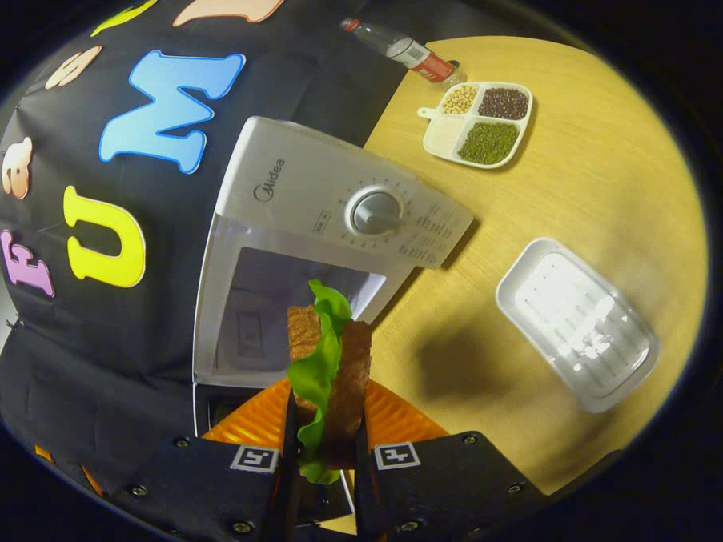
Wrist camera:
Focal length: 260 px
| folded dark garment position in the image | no folded dark garment in this image |
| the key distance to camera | not visible |
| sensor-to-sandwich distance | 10.2 cm |
